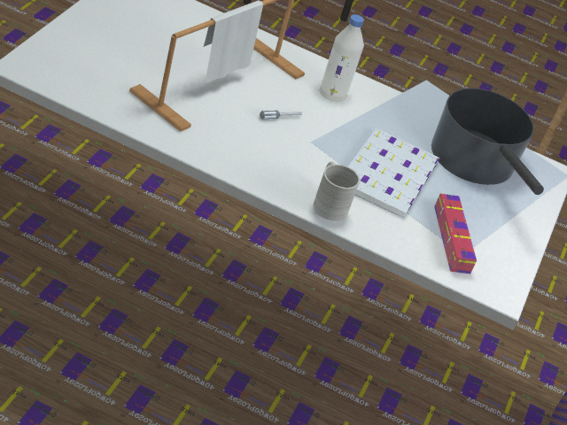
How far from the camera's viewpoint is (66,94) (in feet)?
7.63

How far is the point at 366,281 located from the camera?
126.37 inches

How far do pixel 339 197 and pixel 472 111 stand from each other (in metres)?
0.52

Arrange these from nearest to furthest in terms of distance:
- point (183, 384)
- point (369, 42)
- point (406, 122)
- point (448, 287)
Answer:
point (448, 287), point (406, 122), point (183, 384), point (369, 42)

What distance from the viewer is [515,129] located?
2.51 metres

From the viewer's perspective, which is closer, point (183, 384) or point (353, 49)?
point (353, 49)

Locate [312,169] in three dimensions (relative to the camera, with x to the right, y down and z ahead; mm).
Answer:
(60, -90, 2330)

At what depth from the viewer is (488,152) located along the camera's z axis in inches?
93.27

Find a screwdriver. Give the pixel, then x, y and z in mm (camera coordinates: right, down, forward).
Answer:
(275, 114), at (-16, -212, 2418)

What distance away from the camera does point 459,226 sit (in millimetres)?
2240

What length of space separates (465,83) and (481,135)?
1613 mm

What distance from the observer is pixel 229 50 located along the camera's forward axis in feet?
7.87

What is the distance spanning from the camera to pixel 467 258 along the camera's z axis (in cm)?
217.1

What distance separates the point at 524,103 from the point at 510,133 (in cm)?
166.5

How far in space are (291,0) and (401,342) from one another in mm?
1053

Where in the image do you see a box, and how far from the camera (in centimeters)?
(454,234), 221.8 centimeters

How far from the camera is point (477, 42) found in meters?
4.38

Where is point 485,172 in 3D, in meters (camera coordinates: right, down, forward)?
(0.435, -0.087, 2.406)

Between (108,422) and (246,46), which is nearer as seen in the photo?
(246,46)
